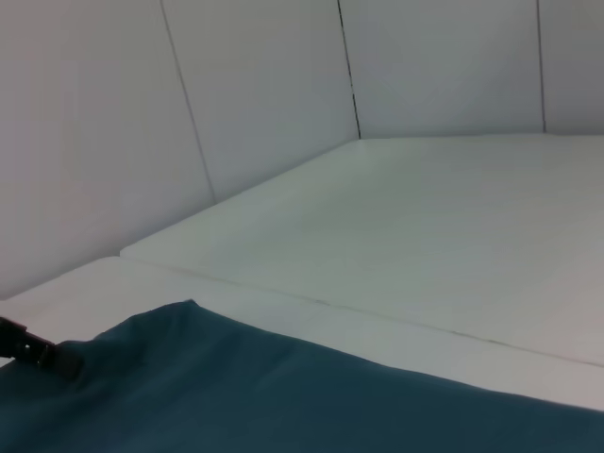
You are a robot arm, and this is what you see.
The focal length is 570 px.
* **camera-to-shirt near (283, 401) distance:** 414 mm
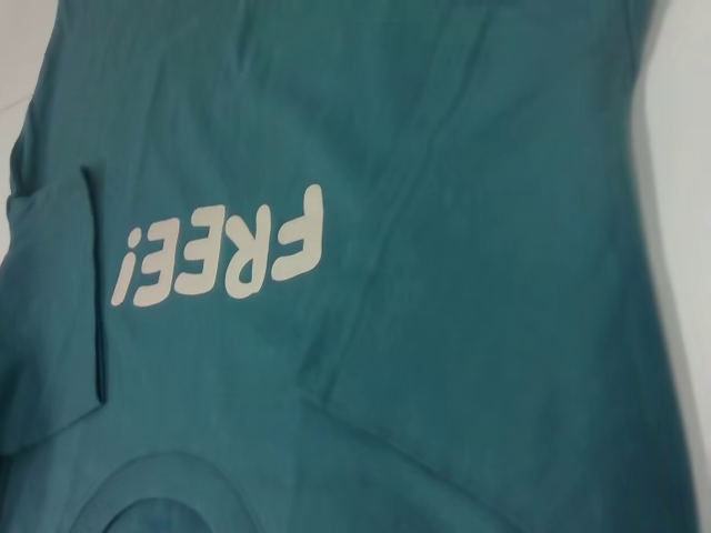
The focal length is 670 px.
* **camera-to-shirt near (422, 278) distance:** 290 mm
